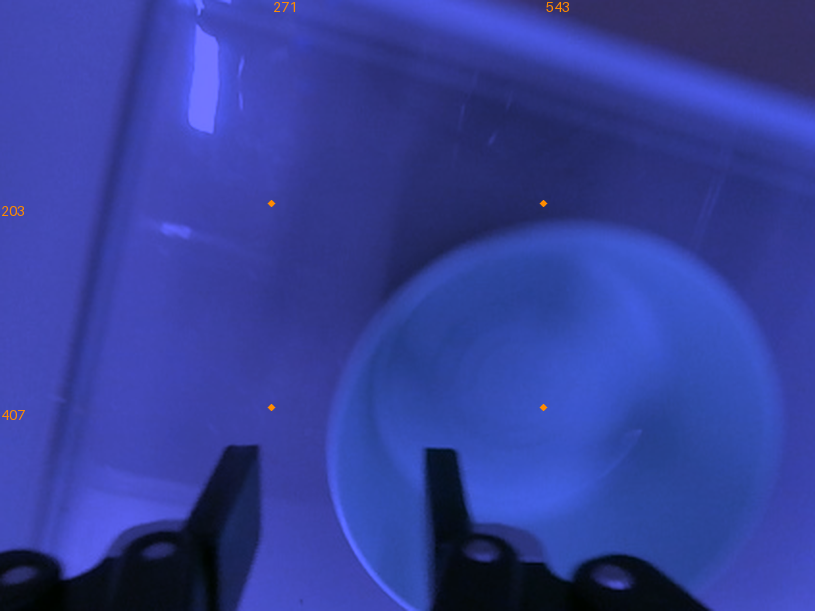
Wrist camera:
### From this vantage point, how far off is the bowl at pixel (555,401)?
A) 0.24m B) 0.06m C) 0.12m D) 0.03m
A) 0.24m

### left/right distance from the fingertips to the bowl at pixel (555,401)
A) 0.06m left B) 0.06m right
B) 0.06m right

